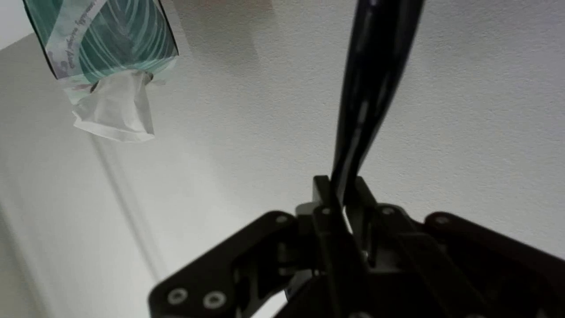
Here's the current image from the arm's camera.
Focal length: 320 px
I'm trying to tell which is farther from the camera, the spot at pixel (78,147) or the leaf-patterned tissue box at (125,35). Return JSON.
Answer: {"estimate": "spot at pixel (78,147)"}
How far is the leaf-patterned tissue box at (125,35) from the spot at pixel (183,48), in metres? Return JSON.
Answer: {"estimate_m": 0.314}
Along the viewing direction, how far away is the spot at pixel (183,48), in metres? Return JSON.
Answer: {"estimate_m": 0.608}
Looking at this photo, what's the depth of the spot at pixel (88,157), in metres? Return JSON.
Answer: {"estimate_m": 0.694}
